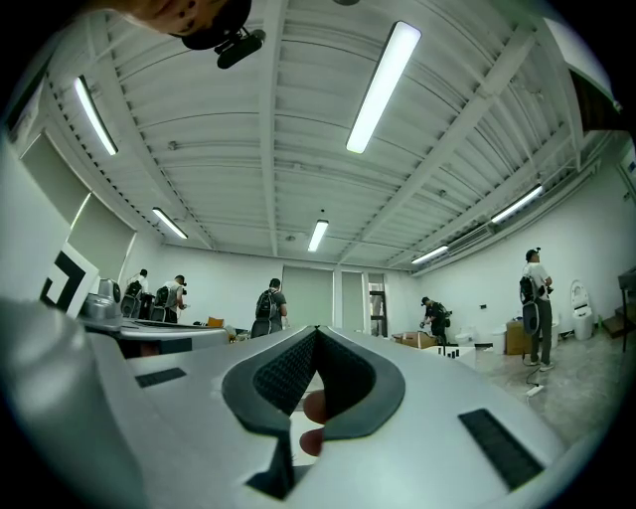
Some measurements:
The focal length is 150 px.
Quick one: depth of the spot at pixel 204,204? No need to be exact. Say it as you would aloud.
Two hundred forty-one centimetres

Check: the spot at pixel 392,207 nearer than 300 centimetres to camera?
Yes

How far into the scene is the spot at pixel 200,173, counting from the camera? No need to be exact. Say it as you would aloud.
One hundred seventy-five centimetres

how much behind the spot at pixel 289,212 is the spot at pixel 397,257
No need to be exact. Say it as you would aloud.
One hundred fifty-eight centimetres

Pick the farther one: the spot at pixel 319,130 or the spot at pixel 249,208.
The spot at pixel 249,208

